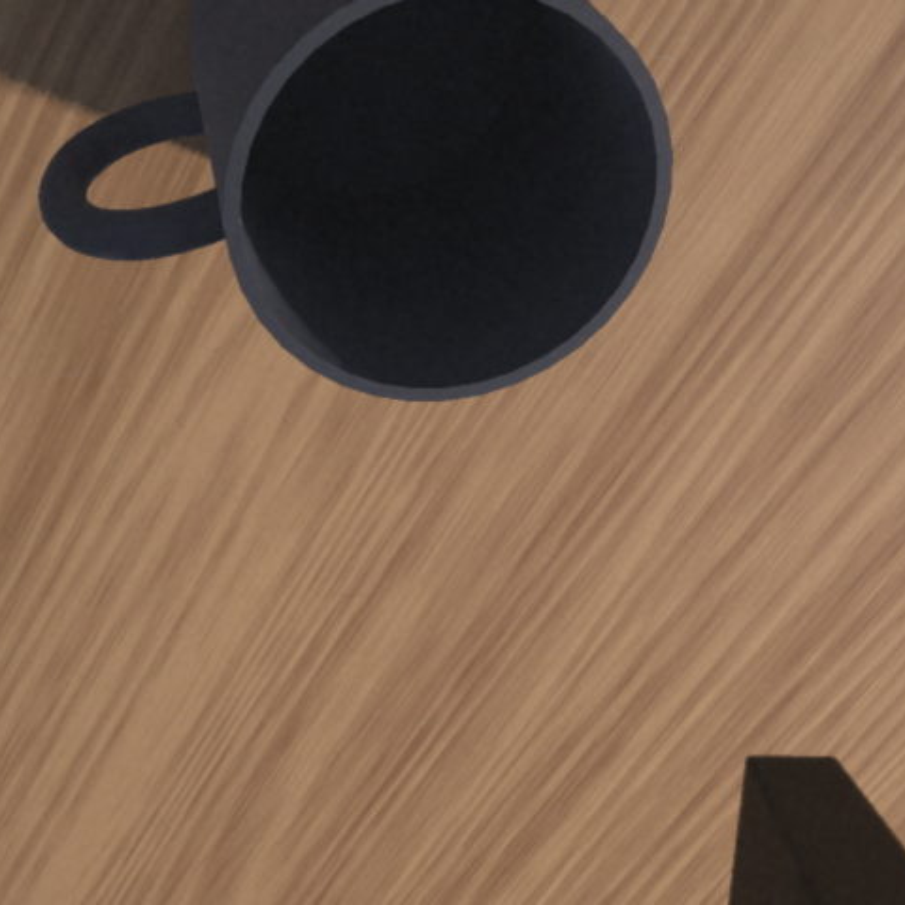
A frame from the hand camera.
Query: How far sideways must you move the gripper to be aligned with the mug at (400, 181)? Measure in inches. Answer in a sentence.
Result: It comes to 0.6 in right.
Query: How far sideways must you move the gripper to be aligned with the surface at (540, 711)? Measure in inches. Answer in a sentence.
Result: It comes to 2.5 in right.
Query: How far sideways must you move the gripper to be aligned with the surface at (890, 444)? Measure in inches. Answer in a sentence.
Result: It comes to 6.5 in right.
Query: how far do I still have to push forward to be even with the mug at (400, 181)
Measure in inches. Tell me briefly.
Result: 10.7 in from the fingertips.
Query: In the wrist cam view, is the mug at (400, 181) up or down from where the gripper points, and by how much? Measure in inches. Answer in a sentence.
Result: Nudge it 0.4 in up.
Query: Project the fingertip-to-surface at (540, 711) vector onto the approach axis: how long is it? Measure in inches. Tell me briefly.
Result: The surface at (540, 711): 12.9 in.
